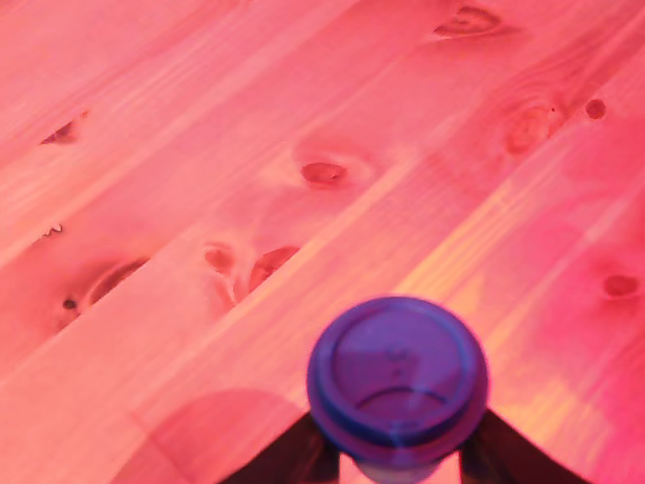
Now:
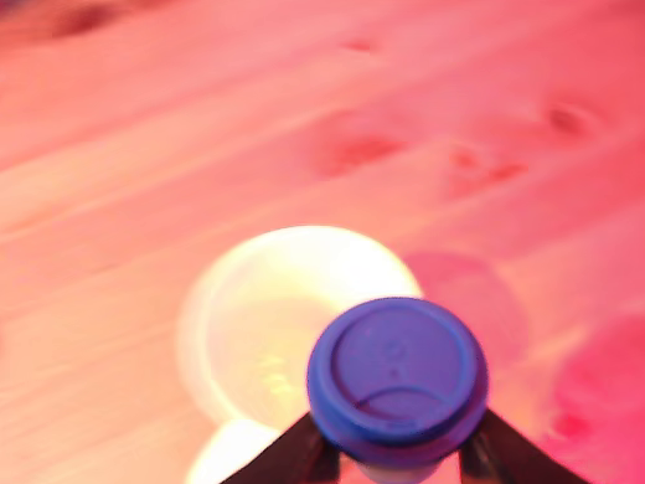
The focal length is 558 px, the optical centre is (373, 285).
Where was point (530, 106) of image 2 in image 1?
[284, 165]
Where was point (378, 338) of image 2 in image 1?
moved
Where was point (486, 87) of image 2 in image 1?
[229, 153]
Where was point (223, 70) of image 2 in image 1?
out of view
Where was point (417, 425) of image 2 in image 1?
moved
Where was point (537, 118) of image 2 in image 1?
[294, 179]
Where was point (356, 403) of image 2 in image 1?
moved
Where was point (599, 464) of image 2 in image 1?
out of view
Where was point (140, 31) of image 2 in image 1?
out of view
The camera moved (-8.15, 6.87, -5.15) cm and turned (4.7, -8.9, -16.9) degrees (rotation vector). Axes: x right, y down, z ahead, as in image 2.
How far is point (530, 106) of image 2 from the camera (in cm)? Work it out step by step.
Match in image 1: (284, 165)
Lens distortion: small
Without the rotation = (284, 165) rotated by (-4.7, 8.9, 16.9) degrees = (402, 205)
Parallax in x = 402 - 530 = -128 px
Pixels from centre = 402 - 373 = 29 px
Depth = (focal length * move right - pixels from centre * move ahead) / parallax = (558 * (-8.15) - 29 * (-5.15)) / (-128) = (-4547.7 - (-149.35)) / (-128) = -4398.35 / (-128) = 34.4 cm
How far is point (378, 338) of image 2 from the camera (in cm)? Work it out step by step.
Match in image 1: it moved, so can't triangulate
Depth by eye: about 10.0 cm
